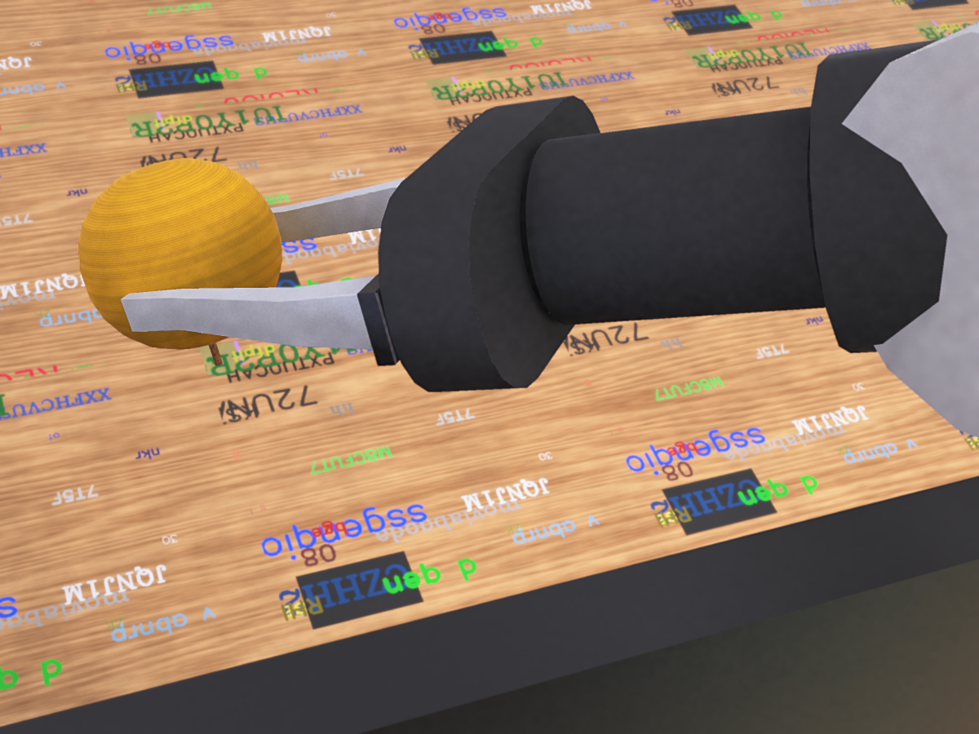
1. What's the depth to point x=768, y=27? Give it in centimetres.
That's 198 centimetres.
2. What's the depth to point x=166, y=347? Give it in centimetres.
That's 43 centimetres.
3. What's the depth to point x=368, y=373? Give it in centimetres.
That's 145 centimetres.
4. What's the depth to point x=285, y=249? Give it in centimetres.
That's 155 centimetres.
